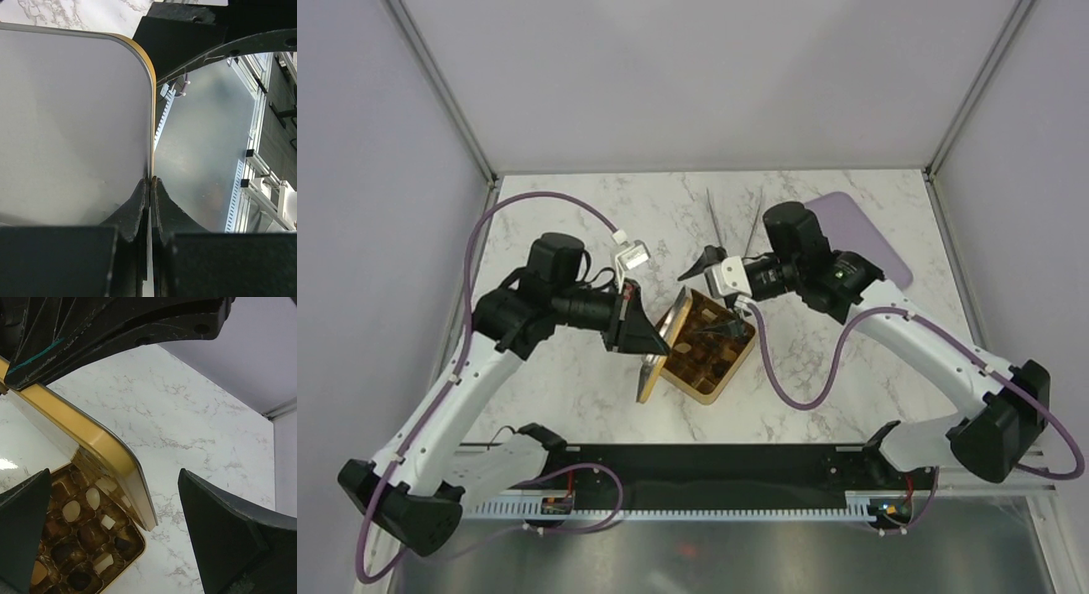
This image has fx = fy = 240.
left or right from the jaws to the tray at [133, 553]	right
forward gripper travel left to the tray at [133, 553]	34 mm
